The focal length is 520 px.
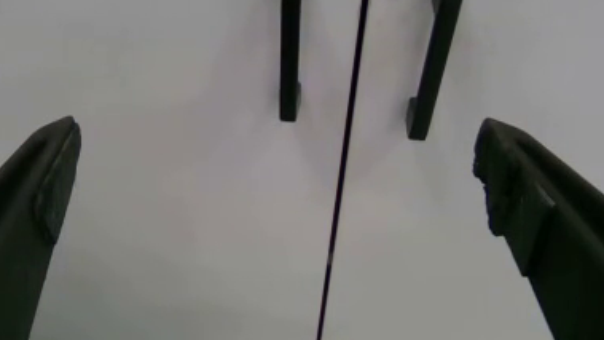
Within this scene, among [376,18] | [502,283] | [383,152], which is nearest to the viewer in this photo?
[376,18]

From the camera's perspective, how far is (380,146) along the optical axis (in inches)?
15.23

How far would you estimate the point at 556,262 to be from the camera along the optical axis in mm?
103

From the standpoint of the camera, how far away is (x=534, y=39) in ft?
1.051

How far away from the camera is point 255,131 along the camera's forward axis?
383mm

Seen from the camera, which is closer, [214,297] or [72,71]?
[72,71]

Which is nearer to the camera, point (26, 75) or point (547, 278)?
point (547, 278)

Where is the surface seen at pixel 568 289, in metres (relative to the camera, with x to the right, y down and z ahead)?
(0.047, 0.021, 0.099)

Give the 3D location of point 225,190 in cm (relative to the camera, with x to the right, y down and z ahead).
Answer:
(-6.4, 1.7, 42.9)

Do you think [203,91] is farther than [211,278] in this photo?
No

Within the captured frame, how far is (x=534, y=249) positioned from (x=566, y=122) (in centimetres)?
28.6

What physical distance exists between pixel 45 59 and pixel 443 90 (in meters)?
0.276

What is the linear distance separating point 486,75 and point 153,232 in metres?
0.310

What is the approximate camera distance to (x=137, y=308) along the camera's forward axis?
568mm

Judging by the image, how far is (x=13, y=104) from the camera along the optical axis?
381 millimetres

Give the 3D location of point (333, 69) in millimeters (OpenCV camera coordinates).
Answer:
(20, -66, 342)

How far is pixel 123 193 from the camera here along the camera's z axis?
0.441 metres

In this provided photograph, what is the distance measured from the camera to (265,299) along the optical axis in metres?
0.537

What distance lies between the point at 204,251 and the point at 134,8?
0.809 ft

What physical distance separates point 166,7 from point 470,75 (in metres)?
0.197

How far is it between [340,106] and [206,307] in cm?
30.1

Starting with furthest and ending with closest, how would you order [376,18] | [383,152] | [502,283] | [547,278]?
[502,283] → [383,152] → [376,18] → [547,278]

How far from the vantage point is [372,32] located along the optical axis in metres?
0.323
